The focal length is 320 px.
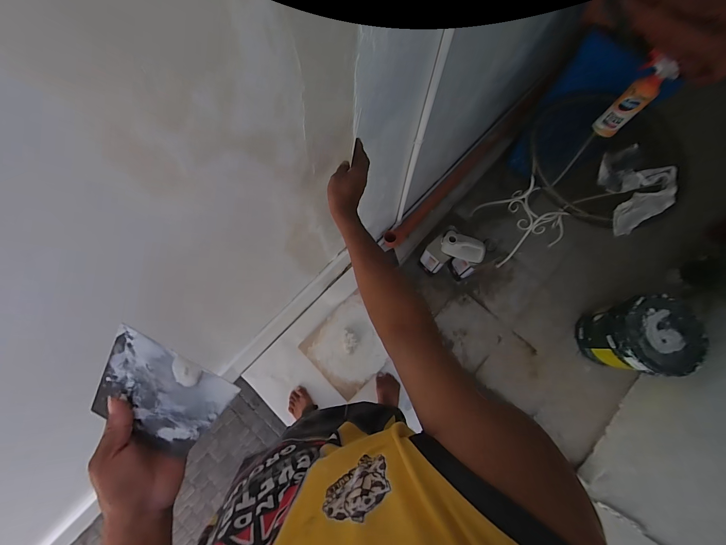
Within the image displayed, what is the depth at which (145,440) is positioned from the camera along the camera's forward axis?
0.349 meters

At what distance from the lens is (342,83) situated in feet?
1.686

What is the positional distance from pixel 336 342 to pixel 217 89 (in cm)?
117.5

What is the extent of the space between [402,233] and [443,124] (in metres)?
0.565

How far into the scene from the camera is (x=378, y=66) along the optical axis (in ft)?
1.777

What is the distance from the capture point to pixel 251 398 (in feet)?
4.405

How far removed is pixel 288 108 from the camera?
45.9 cm

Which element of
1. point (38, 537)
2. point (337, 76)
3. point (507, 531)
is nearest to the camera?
point (507, 531)

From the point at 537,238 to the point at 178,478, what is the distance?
1.540 meters

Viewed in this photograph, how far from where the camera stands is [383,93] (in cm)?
62.0

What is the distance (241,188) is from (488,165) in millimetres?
1464

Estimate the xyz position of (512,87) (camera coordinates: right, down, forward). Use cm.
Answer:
(66.8, -82.6, 141.3)

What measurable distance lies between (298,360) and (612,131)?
4.625 ft

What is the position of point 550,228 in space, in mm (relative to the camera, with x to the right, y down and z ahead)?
(830, -193, 1404)

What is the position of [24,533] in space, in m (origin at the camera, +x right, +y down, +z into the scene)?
(-1.040, 0.803, 0.972)

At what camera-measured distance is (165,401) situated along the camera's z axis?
0.353m

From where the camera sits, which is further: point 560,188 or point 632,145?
point 560,188

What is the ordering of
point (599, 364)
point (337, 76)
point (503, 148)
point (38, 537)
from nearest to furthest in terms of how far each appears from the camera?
point (337, 76) → point (38, 537) → point (599, 364) → point (503, 148)

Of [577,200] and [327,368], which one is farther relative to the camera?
[327,368]

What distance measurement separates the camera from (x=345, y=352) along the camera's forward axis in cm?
139.6

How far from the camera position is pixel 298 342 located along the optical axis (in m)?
1.404

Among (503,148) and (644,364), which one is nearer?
(644,364)

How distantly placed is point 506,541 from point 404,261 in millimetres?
1371
